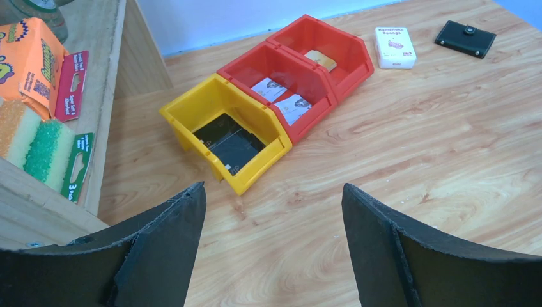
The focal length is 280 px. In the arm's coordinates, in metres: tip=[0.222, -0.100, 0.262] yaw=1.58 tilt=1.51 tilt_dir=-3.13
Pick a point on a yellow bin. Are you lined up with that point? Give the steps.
Yellow bin: at (224, 131)
Going straight down, the gripper lands at: (284, 283)
Gap right in the picture ≈ -0.103 m
Gap up in the picture ≈ 0.248 m
Picture right, in the arm's axes = (cos(yaw), sin(yaw)) = (cos(1.58), sin(1.58)) = (-0.009, 1.000)
Picture up, in the arm's axes = (-sin(yaw), cos(yaw)) = (-1.000, -0.009)
Move = gap right × picture right + gap up × picture up = -0.103 × (-0.009, 1.000) + 0.248 × (-1.000, -0.009) = (-0.247, -0.105) m
Target = tip + move = (0.222, -0.100) + (-0.247, -0.105) = (-0.025, -0.205) m
Distance to move = √((-0.247)² + (-0.105)²) = 0.268 m
Lined up (within 0.02 m)? 0.268 ≥ 0.02, so no
